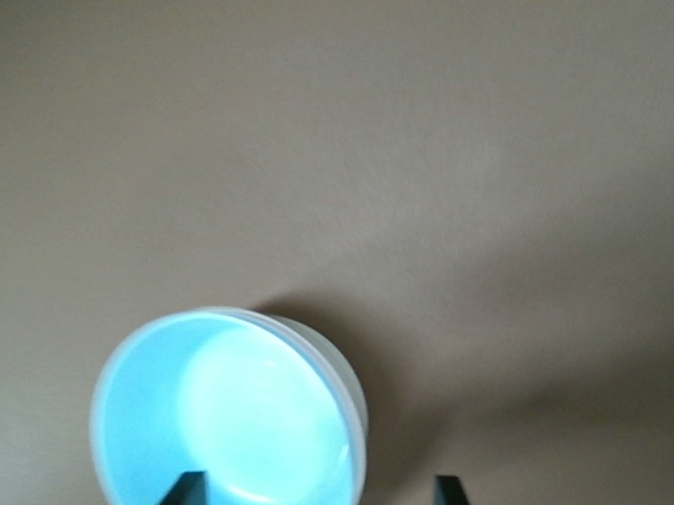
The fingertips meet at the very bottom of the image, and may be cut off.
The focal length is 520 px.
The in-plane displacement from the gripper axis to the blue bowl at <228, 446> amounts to 5.4 centimeters left and 2.2 centimeters down.
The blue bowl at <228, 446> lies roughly 11.4 centimeters from the fingertips.
